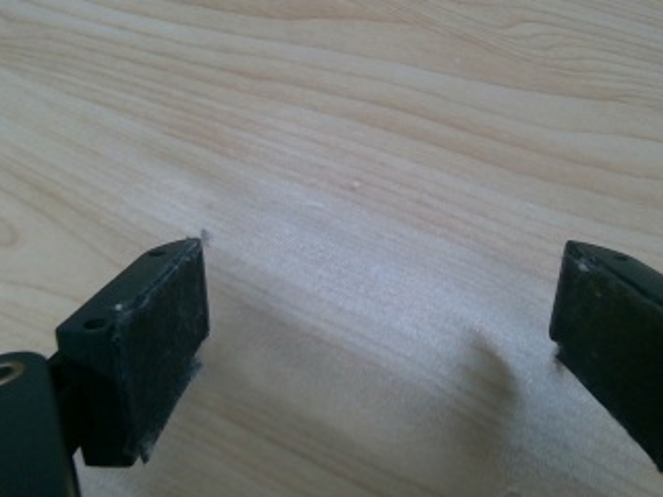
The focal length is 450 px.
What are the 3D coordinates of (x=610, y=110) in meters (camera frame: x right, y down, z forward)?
(0.097, -0.048, 0.153)

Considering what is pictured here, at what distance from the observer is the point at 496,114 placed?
14.8 centimetres

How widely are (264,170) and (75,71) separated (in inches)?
2.82

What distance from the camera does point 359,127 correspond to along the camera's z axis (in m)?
0.141

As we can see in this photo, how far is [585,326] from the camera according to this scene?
0.085 meters

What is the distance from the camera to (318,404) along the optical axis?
102mm

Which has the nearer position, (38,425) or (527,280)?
(38,425)

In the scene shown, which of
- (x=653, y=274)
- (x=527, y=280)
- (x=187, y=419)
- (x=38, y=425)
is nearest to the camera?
(x=38, y=425)

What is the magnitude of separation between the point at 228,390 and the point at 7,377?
0.048 m

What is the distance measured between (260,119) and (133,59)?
49 mm

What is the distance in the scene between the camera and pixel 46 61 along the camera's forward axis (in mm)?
145

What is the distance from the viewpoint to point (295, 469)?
0.313ft

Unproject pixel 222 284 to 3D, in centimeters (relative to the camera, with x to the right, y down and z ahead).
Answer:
(-2.7, 0.9, 11.4)

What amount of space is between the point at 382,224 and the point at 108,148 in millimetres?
82

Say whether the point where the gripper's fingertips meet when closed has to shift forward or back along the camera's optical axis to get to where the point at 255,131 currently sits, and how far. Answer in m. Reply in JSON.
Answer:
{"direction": "forward", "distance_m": 0.025}

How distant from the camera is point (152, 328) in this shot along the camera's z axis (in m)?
0.072

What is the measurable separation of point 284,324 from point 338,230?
0.030 meters

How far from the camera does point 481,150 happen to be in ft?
0.461

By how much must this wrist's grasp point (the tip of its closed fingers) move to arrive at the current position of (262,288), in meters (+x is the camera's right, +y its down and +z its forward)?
(-0.029, 0.002, 0.002)

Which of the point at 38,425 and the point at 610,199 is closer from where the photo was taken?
the point at 38,425

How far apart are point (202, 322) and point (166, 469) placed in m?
0.031

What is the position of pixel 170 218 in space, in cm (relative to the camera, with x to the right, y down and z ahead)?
(-4.3, -0.8, 12.2)

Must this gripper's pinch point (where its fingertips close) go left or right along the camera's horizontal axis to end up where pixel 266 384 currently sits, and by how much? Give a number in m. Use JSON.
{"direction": "left", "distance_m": 0.026}

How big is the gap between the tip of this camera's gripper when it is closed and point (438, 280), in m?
0.018

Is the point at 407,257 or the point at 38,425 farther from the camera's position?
the point at 407,257

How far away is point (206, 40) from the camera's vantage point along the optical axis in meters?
0.154

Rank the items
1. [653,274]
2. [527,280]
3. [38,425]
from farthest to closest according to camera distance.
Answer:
1. [527,280]
2. [653,274]
3. [38,425]
